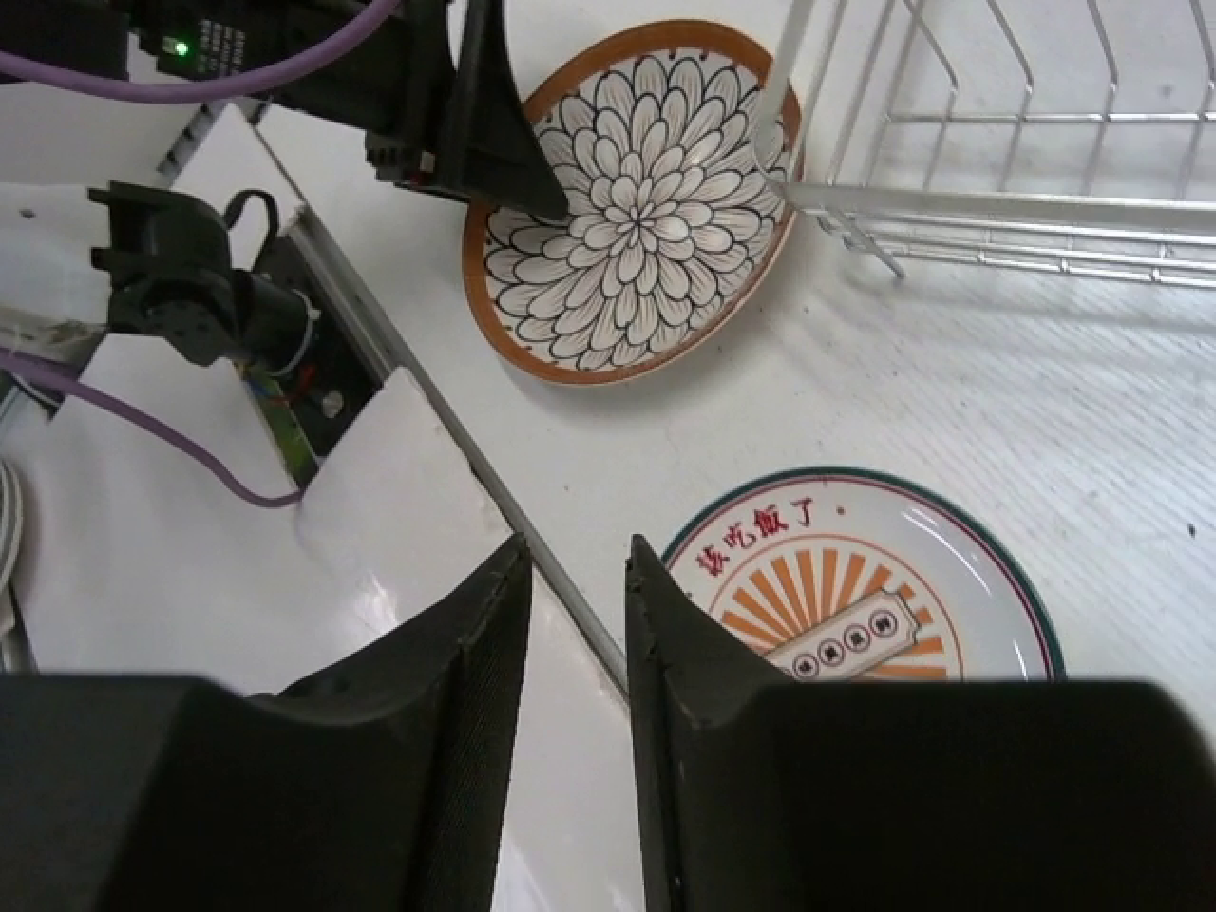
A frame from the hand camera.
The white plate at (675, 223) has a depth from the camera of 40.9 centimetres.
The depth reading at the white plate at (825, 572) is 32.6 centimetres.
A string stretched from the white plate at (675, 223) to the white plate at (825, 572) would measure 20.7 centimetres.
